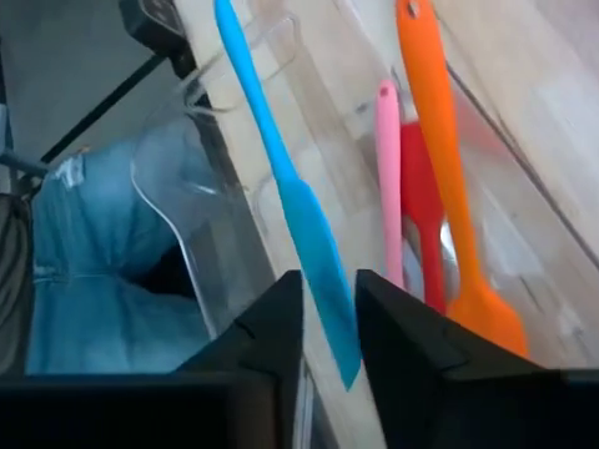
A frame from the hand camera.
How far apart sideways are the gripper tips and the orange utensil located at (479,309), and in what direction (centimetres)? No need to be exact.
right 8 centimetres
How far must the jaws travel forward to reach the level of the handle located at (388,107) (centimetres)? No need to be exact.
about 16 centimetres
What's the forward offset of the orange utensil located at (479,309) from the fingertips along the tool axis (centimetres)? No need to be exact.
about 8 centimetres
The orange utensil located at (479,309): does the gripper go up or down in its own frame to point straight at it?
down
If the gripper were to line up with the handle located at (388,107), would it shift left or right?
right
